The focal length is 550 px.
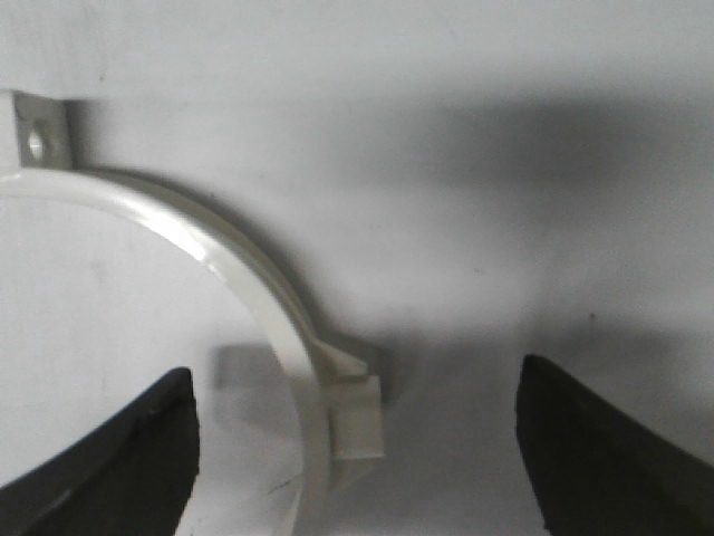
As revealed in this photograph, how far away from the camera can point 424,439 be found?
5.52 inches

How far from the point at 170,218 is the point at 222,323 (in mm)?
33

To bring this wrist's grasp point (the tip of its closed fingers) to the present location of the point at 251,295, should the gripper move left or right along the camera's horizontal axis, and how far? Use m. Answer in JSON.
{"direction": "left", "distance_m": 0.025}

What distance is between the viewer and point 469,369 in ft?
0.45

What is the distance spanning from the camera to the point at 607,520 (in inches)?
3.15

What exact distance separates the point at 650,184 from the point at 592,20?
0.04 metres

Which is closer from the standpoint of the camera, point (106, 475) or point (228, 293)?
point (106, 475)

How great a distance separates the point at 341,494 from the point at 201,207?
8.0 cm

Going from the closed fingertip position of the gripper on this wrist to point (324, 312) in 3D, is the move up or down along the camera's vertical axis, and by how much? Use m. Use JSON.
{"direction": "up", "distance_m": 0.018}

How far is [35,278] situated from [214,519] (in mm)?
75

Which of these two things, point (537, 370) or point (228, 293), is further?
point (228, 293)

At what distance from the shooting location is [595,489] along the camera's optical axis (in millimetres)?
84

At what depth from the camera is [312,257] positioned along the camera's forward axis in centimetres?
13.4

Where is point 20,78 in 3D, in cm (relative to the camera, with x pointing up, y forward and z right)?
(4.0, 12.7, -7.6)

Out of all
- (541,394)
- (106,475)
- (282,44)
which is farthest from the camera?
(282,44)

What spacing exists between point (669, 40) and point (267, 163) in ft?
0.32

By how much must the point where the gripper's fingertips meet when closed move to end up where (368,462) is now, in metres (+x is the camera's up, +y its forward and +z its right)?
(-0.016, 0.011, 0.001)

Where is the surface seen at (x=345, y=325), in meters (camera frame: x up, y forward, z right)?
(-0.017, 0.136, -0.002)

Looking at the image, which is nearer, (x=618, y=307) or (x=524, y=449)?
(x=524, y=449)

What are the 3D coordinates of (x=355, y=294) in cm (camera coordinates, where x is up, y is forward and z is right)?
(-1.0, 13.5, 0.0)

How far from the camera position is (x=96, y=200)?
0.11m

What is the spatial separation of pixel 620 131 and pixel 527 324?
2.02 inches

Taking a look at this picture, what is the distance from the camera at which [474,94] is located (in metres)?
0.13

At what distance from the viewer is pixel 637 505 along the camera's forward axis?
0.07 m

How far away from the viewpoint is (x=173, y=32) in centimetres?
12.7

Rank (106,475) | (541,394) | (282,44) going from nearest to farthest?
(106,475) < (541,394) < (282,44)

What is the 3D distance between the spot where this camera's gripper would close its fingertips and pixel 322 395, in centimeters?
1.2
